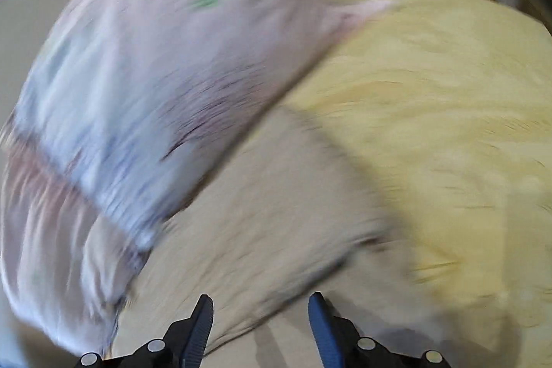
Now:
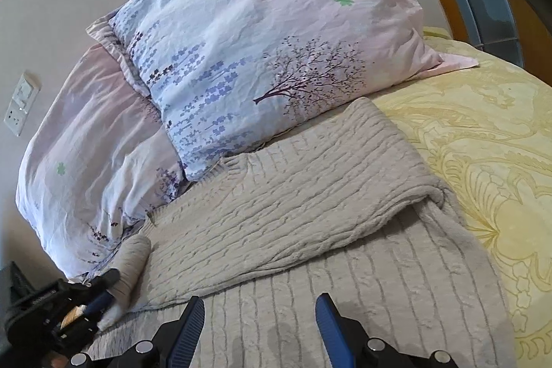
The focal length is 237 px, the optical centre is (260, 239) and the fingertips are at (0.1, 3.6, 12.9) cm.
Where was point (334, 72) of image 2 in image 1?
[229, 93]
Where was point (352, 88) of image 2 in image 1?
[256, 98]
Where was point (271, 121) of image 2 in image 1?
[187, 172]
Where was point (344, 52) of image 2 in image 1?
[230, 64]
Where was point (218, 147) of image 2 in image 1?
[155, 214]
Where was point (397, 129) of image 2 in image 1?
[321, 141]
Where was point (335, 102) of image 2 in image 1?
[244, 122]
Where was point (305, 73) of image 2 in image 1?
[198, 108]
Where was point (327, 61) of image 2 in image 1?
[216, 83]
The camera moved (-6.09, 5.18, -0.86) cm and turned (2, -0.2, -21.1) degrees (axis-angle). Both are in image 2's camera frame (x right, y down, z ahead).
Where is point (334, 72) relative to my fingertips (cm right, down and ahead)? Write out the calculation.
In image 1: (229, 93)
Lens distortion: too large to triangulate
Depth ≈ 20.8 cm
Right of the camera ≈ 8.3 cm
Down from the camera ≈ -18.7 cm
Offset = (right, down, depth) - fingertips = (8.3, -18.7, 20.8) - (0.1, 3.6, 12.9) = (8.2, -22.3, 7.9) cm
If I closed now, would that point be between the fingertips? no
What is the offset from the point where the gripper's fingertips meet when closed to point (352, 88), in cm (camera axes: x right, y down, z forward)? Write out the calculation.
In image 1: (256, 98)
Lens distortion: too large to triangulate
Depth ≈ 22.1 cm
Right of the camera ≈ 10.9 cm
Down from the camera ≈ -17.8 cm
Offset = (right, down, depth) - fingertips = (10.9, -17.8, 22.1) - (0.1, 3.6, 12.9) = (10.8, -21.4, 9.2) cm
If I closed now, would that point be between the fingertips? no
